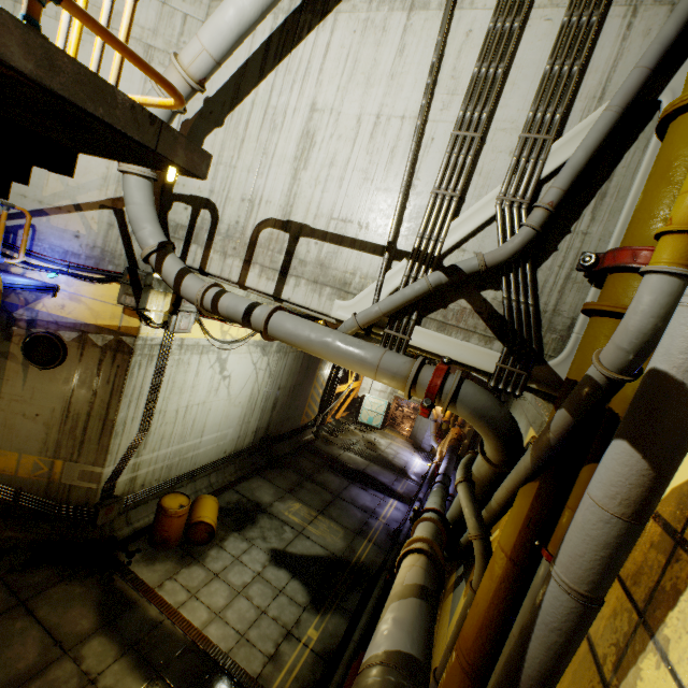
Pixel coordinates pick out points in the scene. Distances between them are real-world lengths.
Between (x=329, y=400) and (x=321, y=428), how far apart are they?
165cm

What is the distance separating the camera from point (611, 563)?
165cm

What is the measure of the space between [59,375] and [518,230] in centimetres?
941

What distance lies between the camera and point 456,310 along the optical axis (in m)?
5.05

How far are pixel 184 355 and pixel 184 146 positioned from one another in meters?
7.36

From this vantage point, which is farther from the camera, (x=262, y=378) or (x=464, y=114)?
(x=262, y=378)

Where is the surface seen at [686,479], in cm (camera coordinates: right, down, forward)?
(187, 74, 188)

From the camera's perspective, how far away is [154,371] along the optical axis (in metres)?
8.49

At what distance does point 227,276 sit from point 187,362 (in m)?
3.80

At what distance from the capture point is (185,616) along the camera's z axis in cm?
751

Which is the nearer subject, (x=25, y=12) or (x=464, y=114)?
(x=25, y=12)

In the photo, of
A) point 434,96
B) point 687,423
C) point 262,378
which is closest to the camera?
point 687,423

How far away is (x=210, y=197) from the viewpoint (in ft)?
22.6

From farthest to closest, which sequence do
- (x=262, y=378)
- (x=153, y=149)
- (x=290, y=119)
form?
(x=262, y=378) → (x=290, y=119) → (x=153, y=149)

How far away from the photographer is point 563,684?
2.29 m

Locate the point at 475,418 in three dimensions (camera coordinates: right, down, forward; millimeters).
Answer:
(1715, 973, 4480)

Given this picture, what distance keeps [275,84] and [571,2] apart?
459 cm

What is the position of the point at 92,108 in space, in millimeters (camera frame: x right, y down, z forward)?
(-1553, -1460, 2129)

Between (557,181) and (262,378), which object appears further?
(262,378)

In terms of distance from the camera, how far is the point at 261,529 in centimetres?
1080

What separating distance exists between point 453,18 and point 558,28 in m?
1.48

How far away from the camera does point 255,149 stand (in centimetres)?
646

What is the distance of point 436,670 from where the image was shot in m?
5.05
